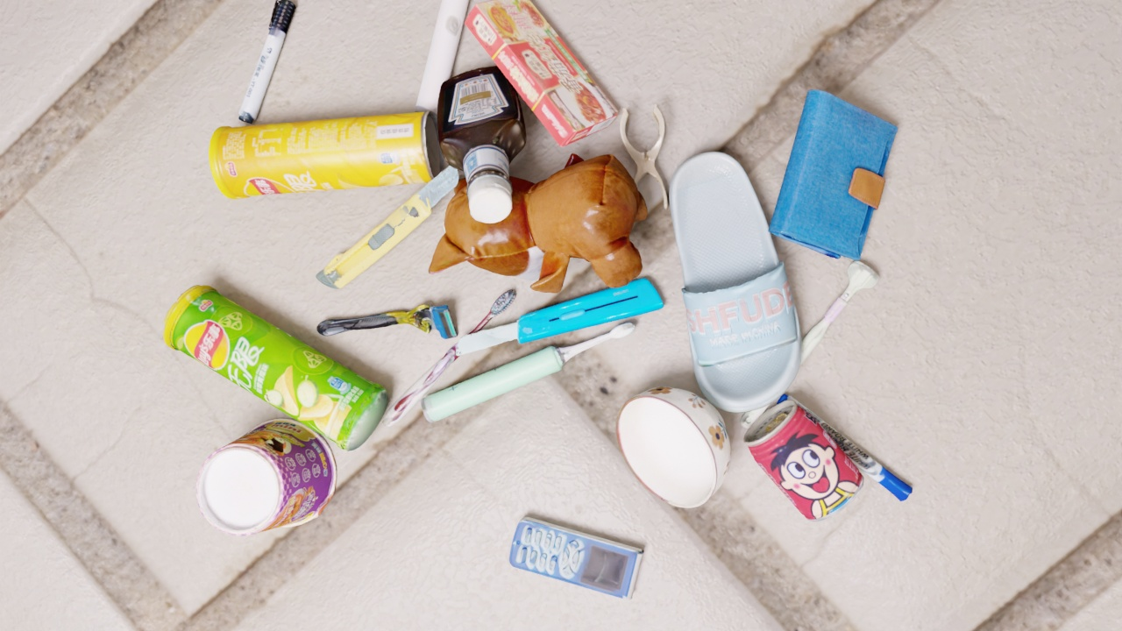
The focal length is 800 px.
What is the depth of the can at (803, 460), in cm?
73.1
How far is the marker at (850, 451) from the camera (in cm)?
75.6
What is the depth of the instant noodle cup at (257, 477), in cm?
77.4
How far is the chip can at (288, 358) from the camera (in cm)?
78.6
